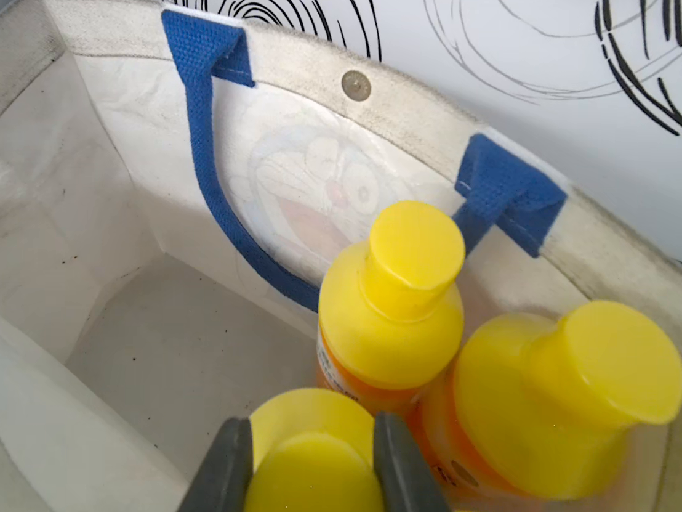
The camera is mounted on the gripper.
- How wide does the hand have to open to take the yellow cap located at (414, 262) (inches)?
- ~1.0 inches.
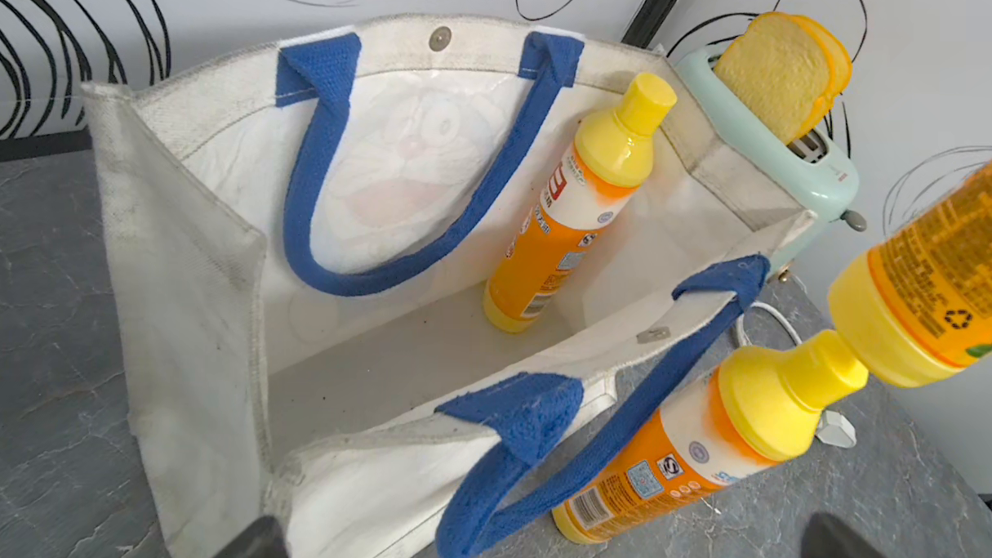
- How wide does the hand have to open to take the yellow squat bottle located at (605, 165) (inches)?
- ~2.0 inches.
